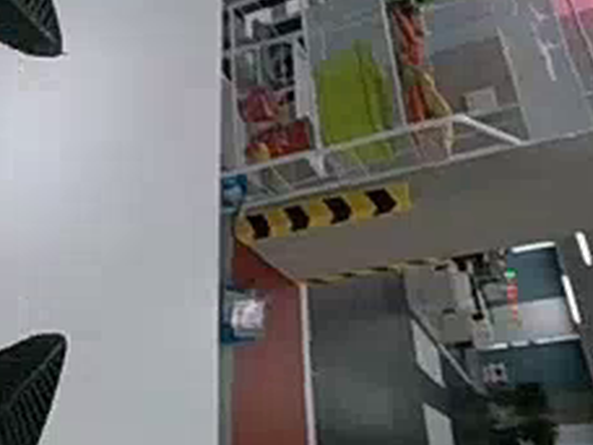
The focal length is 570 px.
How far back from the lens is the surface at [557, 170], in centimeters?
Around 217.6 cm.

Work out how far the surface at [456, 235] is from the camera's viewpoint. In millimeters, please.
Around 2692 mm.

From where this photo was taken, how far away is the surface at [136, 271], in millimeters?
Around 483 mm.

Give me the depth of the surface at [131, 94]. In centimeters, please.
Around 52.7 cm.

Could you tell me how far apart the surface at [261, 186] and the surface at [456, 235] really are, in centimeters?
Around 118.2 cm.

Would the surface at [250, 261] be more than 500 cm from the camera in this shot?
No.

